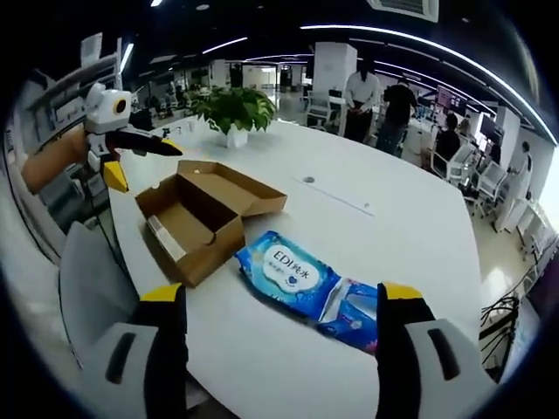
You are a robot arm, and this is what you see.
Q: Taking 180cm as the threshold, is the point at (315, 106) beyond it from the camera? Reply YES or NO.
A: YES
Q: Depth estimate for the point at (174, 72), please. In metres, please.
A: 4.328m
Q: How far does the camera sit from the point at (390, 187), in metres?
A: 0.608m
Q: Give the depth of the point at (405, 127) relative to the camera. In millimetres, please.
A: 2039mm
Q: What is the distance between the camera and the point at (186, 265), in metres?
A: 0.271m
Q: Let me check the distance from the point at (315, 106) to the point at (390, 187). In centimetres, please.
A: 300.2cm
